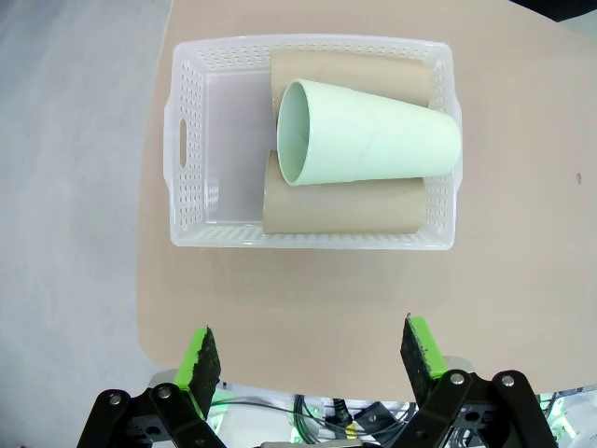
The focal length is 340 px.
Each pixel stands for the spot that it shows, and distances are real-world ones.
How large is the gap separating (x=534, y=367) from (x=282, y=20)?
612 millimetres

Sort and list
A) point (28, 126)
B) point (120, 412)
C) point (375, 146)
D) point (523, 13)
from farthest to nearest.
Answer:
point (28, 126)
point (523, 13)
point (375, 146)
point (120, 412)

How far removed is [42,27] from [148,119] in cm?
169.7

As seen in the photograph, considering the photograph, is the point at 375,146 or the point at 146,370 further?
the point at 146,370

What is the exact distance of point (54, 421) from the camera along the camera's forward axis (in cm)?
149.7

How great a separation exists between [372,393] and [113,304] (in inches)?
51.03

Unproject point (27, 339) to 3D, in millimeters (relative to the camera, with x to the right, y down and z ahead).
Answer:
(-1542, 628, 1404)

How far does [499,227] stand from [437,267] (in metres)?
0.100

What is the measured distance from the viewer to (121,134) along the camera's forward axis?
1224 mm

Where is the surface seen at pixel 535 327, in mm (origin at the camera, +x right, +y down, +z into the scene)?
(349, 144, 395)

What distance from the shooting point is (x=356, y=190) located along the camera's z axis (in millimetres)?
313

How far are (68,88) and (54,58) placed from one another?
233 mm

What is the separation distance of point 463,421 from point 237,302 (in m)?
0.342

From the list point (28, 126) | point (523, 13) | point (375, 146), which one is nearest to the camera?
point (375, 146)

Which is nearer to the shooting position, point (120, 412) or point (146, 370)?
point (120, 412)

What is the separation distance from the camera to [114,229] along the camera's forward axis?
1.276 metres

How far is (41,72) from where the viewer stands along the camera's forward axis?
3.964 ft

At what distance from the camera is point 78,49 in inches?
46.69

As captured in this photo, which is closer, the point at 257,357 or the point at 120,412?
the point at 120,412

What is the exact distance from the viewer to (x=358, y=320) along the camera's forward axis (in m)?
0.407

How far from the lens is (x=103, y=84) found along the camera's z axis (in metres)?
1.202

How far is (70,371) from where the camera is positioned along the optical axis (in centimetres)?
140.4

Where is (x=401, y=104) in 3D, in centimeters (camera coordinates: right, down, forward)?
(9.3, -11.2, 28.0)
